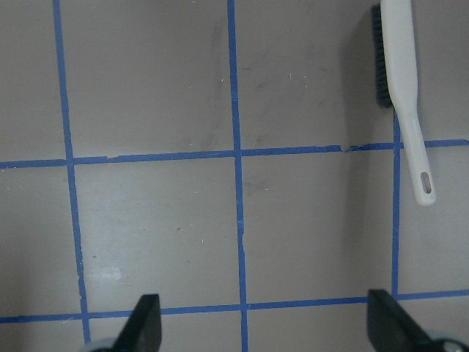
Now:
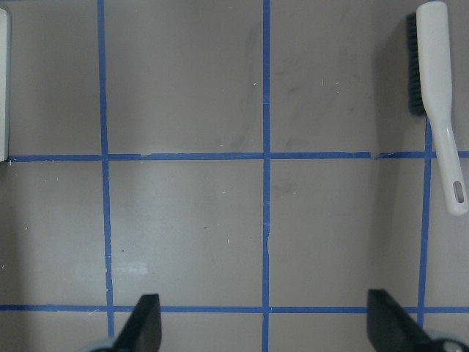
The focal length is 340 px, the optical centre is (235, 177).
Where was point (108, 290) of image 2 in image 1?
[81, 297]
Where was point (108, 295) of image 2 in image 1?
[81, 302]
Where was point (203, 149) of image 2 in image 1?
[172, 149]
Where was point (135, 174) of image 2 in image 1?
[102, 178]
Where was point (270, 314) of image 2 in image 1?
[248, 311]
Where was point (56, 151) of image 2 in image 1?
[17, 157]
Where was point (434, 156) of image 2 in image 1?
[402, 147]
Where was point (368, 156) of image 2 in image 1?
[339, 149]
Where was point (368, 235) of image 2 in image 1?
[342, 227]
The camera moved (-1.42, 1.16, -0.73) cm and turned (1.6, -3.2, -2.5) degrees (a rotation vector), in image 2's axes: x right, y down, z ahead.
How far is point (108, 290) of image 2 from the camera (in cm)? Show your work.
In image 1: (81, 297)
Lens distortion: small
With the camera's turn undone = (81, 297) rotated by (-1.6, 3.2, 2.5) degrees = (97, 298)
Disparity in x = 97 - 108 = -11 px
Pixels from centre = 97 - 235 = -138 px
Depth = (focal length × move right - pixels from centre × move ahead) / disparity = (340 × (-1.42) - (-138) × (-0.73)) / (-11) = (-482.8 - 100.74) / (-11) = -583.54 / (-11) = 53.0 cm
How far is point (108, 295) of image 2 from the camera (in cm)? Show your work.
In image 1: (81, 302)
Lens distortion: small
With the camera's turn undone = (81, 302) rotated by (-1.6, 3.2, 2.5) degrees = (97, 303)
Disparity in x = 97 - 108 = -11 px
Pixels from centre = 97 - 235 = -138 px
Depth = (focal length × move right - pixels from centre × move ahead) / disparity = (340 × (-1.42) - (-138) × (-0.73)) / (-11) = (-482.8 - 100.74) / (-11) = -583.54 / (-11) = 53.0 cm
